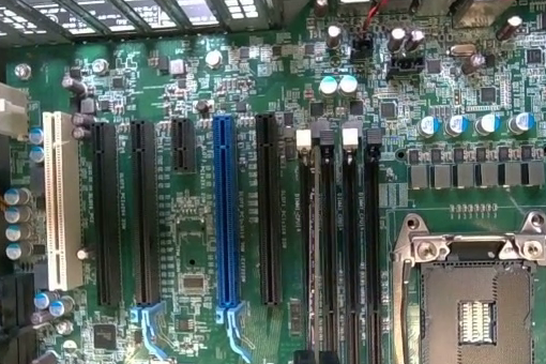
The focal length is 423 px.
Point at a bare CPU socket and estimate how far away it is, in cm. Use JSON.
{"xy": [476, 318], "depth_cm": 19.7}
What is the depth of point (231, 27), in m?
0.20
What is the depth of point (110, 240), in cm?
20.8
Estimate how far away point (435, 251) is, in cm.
19.5
